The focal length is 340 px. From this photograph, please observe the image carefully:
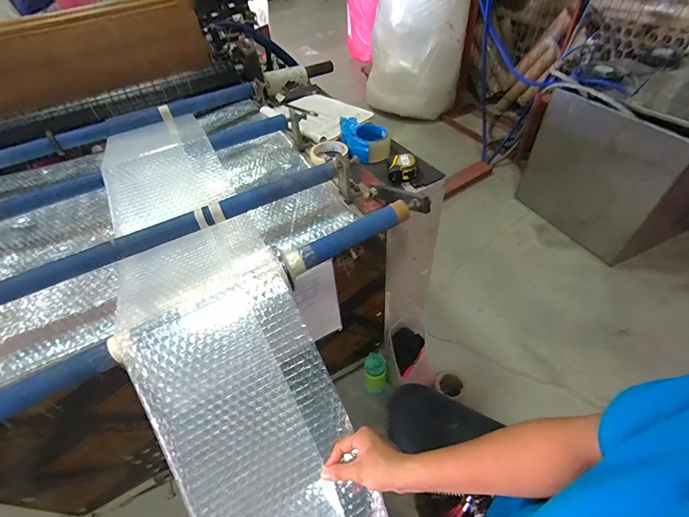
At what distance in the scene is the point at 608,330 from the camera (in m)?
1.265

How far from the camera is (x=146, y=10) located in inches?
38.29

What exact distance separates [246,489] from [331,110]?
95.3 cm

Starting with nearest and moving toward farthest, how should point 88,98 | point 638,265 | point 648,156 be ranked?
point 88,98 → point 648,156 → point 638,265

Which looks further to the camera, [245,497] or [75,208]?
[75,208]

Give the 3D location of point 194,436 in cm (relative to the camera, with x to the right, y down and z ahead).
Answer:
(-19.4, 23.0, 43.6)

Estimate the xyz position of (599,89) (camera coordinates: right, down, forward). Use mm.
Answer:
(991, -655, 1310)

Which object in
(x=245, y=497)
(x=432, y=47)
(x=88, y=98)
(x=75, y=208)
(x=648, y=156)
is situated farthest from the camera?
(x=432, y=47)

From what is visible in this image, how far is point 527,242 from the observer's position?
153.2 centimetres

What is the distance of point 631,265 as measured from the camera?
4.611ft

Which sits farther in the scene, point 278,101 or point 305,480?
point 278,101

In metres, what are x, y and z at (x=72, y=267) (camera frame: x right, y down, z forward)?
(-0.442, 0.015, 0.548)

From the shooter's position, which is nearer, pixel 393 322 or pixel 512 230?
pixel 393 322

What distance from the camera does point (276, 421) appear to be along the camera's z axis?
1.512 ft

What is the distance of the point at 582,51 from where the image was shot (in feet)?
5.055

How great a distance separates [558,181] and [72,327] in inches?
70.08

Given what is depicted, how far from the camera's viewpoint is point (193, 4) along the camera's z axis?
1022 millimetres

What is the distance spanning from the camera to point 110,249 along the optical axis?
0.561 meters

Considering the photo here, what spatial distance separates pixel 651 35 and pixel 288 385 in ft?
7.488

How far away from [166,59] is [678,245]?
81.19 inches

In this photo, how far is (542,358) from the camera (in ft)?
3.991

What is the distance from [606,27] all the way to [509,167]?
0.760 m

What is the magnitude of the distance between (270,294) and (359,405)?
0.765 m
